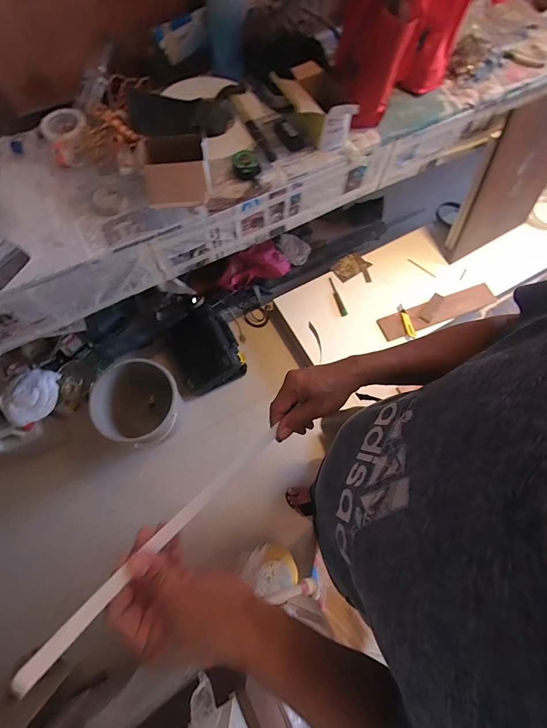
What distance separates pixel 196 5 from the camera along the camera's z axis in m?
0.876

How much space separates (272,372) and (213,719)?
4.333ft

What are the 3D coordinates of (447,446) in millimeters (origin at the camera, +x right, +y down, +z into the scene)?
(136, 65, 260)

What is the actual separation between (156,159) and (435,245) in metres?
1.391

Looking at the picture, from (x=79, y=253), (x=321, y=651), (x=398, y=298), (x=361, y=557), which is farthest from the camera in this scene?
(x=398, y=298)

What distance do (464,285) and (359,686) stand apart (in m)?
1.693

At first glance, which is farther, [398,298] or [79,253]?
[398,298]

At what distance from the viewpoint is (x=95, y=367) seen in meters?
1.512

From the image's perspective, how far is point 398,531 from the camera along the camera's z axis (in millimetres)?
257

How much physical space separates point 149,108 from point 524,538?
4.100 feet

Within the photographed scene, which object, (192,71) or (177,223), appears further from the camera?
(192,71)

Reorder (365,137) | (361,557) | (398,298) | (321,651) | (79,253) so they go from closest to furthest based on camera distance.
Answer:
(361,557) < (321,651) < (79,253) < (365,137) < (398,298)

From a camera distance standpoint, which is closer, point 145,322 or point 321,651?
point 321,651

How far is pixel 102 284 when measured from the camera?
3.016ft

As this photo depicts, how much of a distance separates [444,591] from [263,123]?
1224mm

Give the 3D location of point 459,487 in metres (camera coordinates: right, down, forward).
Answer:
(0.129, 0.085, 0.230)

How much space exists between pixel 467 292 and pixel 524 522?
159.5cm

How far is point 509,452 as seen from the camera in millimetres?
213

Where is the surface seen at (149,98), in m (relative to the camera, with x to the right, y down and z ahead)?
(-0.356, -0.767, 0.958)

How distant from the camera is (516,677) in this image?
16.1 centimetres

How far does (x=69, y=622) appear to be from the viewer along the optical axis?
0.838 feet

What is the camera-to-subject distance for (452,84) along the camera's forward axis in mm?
1100

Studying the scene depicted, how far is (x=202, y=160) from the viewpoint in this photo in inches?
32.80
